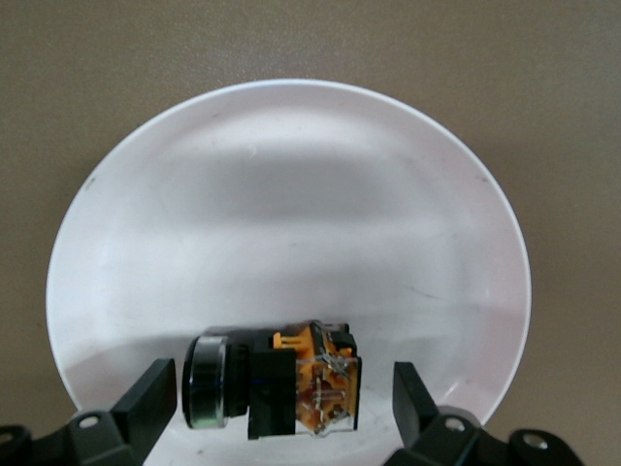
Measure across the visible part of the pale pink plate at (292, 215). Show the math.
Physical span ≈ 17.7 cm
Edges: (49, 272), (529, 272)
Span in the image = 529 - 49 = 480 px
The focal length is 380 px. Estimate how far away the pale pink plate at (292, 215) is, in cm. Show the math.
Distance from the camera = focal length × physical span / span in the image = 380 × 17.7 / 480 = 14.0 cm
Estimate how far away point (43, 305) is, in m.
0.16
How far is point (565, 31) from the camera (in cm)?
14.0
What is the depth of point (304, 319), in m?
0.16
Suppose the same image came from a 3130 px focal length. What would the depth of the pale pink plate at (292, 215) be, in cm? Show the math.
Distance from the camera = focal length × physical span / span in the image = 3130 × 17.7 / 480 = 115.4 cm
